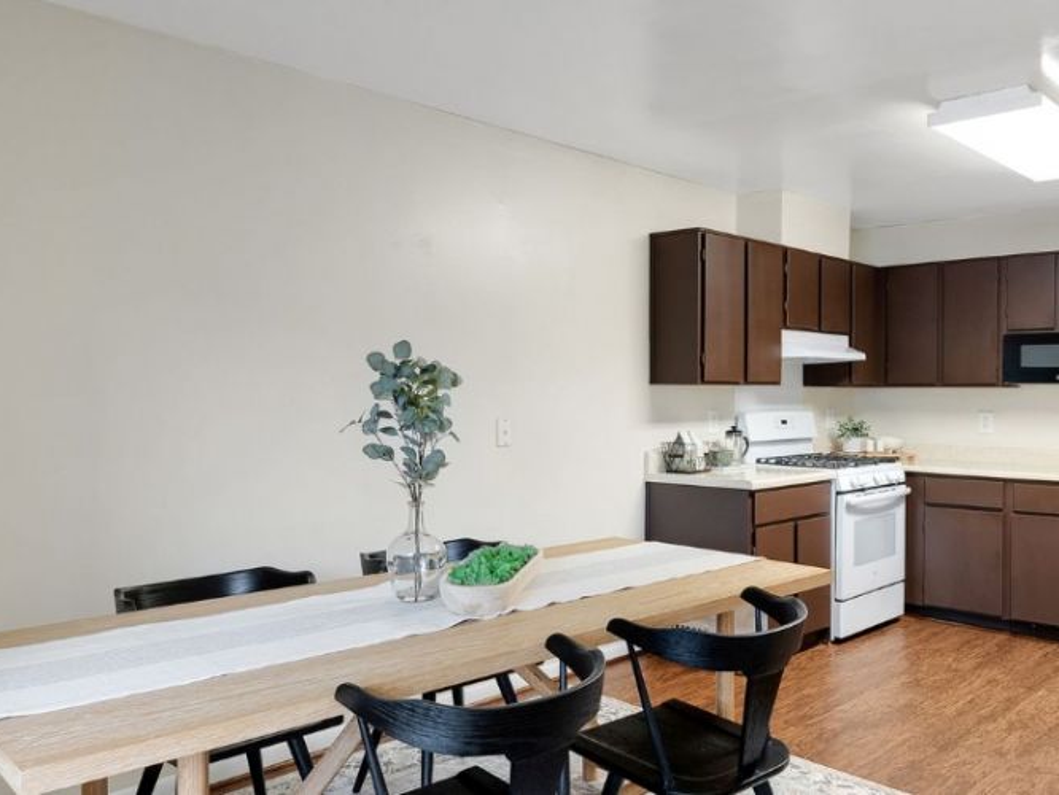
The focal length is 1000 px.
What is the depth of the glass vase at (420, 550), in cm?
223.6
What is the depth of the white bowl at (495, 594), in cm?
209.6
